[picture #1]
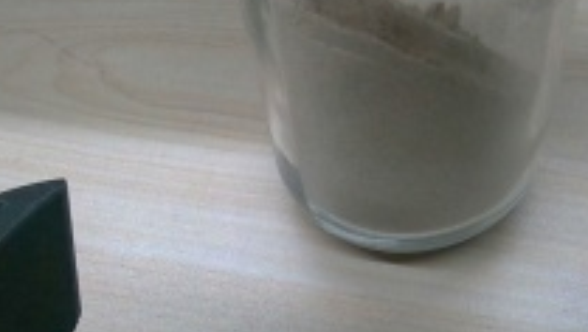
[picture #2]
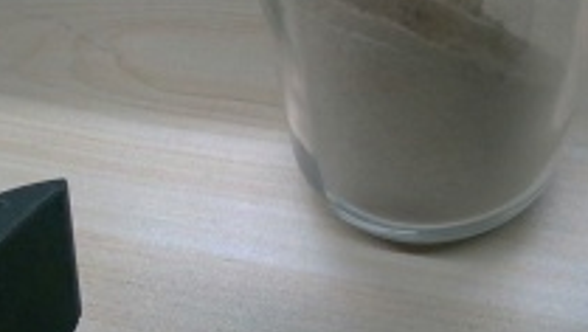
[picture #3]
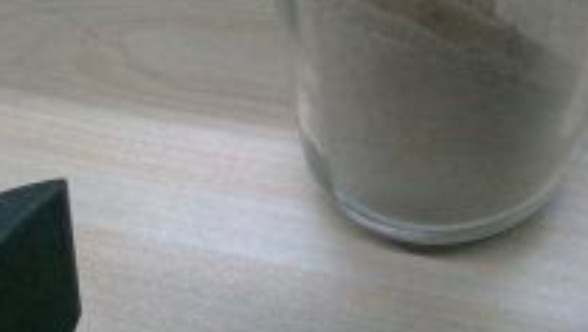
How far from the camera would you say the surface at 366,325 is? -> roughly 0.118 meters
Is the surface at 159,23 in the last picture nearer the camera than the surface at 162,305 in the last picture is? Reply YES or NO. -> NO
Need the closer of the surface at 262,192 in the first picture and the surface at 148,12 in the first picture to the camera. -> the surface at 262,192 in the first picture
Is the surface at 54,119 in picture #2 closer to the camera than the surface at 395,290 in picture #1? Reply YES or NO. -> NO
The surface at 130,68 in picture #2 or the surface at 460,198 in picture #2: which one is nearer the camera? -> the surface at 460,198 in picture #2
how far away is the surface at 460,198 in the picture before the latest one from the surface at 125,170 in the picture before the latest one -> roughly 0.083 meters
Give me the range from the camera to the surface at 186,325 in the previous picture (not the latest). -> roughly 0.124 meters
